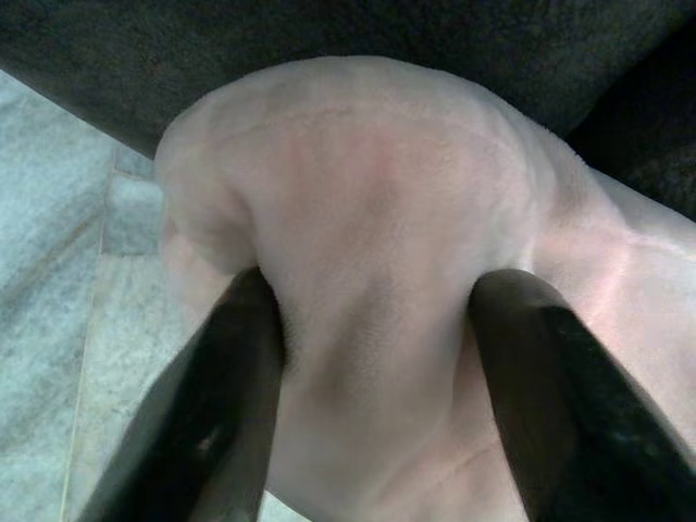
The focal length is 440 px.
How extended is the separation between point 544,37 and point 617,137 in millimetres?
51

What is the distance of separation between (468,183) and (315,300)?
35 mm

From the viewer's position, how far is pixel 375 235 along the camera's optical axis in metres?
0.08

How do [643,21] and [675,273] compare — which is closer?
[643,21]

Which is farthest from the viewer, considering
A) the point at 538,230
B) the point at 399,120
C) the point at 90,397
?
the point at 90,397

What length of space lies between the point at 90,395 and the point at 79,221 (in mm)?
156

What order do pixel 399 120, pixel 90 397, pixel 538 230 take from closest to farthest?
pixel 399 120 → pixel 538 230 → pixel 90 397

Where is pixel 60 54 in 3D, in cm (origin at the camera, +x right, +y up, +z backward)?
(-7.9, 5.5, -11.7)

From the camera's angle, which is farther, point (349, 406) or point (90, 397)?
point (90, 397)

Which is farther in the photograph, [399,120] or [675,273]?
[675,273]

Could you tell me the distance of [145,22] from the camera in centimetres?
9.4

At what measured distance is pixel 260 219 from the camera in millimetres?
80

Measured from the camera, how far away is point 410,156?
76 mm

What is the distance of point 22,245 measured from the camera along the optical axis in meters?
0.39

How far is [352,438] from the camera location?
9.6 cm

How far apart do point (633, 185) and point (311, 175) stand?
0.10 metres

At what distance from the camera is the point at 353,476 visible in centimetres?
10.1

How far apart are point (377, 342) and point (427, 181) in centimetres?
3.1

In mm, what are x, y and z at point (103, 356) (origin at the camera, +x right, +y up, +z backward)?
(-220, -87, -384)

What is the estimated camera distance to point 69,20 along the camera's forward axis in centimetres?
10.1

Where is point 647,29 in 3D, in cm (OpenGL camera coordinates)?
(6.3, 4.9, -9.4)

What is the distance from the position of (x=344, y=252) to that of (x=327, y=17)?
1.62 inches

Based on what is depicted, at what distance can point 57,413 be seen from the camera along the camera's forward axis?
37.7 cm
